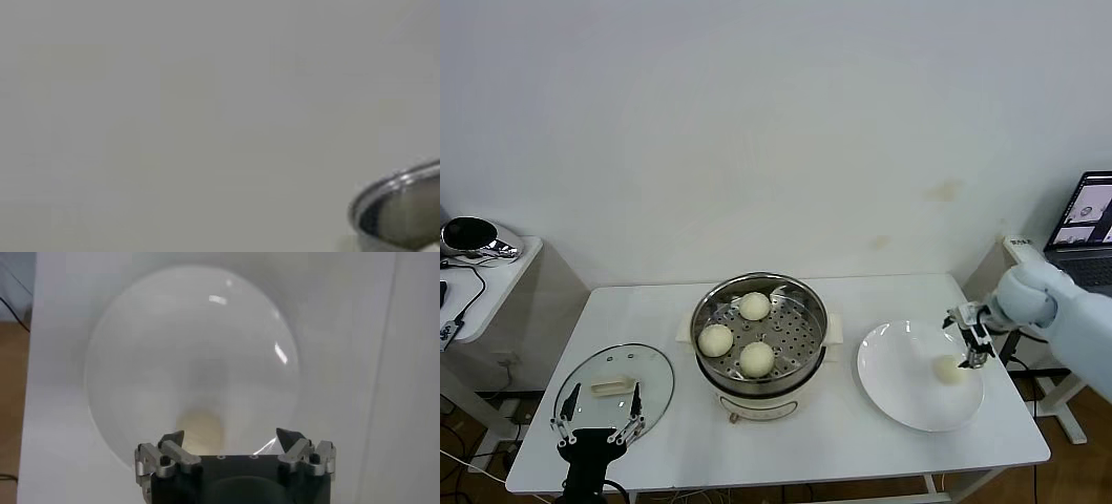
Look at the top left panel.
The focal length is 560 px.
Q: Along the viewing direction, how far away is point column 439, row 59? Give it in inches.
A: 28.3 inches
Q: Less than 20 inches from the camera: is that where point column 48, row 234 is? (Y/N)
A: N
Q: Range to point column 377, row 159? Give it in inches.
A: 28.6 inches
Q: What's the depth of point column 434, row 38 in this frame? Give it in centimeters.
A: 71.8 centimeters
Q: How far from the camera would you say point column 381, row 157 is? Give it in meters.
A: 0.727 meters
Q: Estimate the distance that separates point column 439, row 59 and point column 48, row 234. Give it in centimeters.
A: 54.1 centimeters
